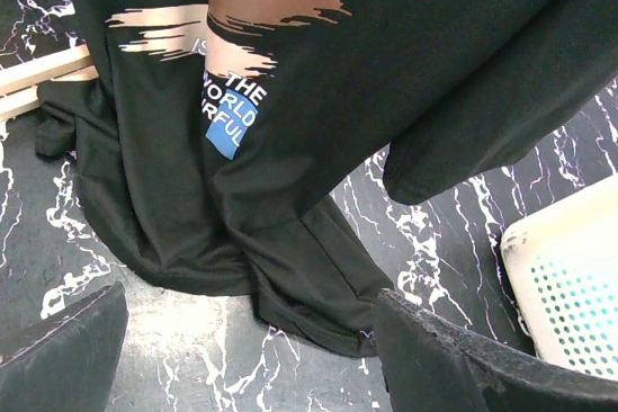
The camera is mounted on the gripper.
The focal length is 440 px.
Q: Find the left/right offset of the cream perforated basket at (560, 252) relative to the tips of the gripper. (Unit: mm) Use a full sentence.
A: With respect to the gripper tips, the lateral displacement of the cream perforated basket is 287 millimeters to the right.
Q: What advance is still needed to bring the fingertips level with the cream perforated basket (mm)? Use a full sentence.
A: In the gripper's forward direction, the gap from the tips to the cream perforated basket measures 173 millimeters.
